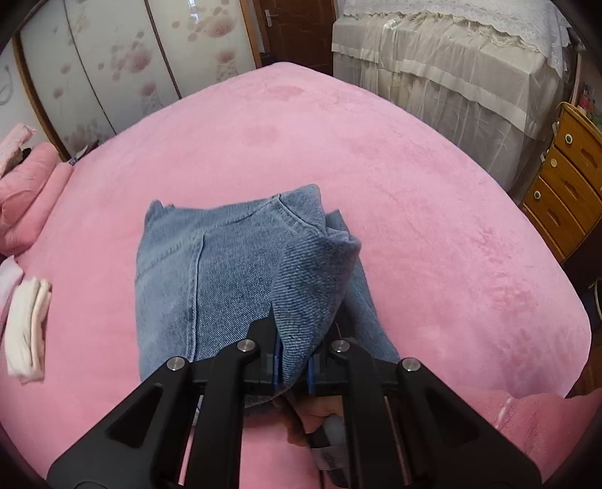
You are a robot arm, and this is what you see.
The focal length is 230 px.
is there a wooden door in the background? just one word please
yes
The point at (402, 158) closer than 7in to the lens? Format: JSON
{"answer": false}
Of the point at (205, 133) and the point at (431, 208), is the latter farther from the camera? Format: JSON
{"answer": false}
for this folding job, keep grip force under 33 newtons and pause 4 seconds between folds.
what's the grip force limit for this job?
the grip force should stay under 33 newtons.
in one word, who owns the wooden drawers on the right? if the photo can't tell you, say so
unknown
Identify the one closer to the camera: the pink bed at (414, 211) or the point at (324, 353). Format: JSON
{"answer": "point at (324, 353)"}
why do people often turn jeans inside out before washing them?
it helps keep the color from fading and protects the outer fabric from wear.
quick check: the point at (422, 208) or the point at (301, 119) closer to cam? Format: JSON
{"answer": "point at (422, 208)"}
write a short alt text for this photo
a black gripper holds a piece of folded blue denim over a bed with a pink cover.
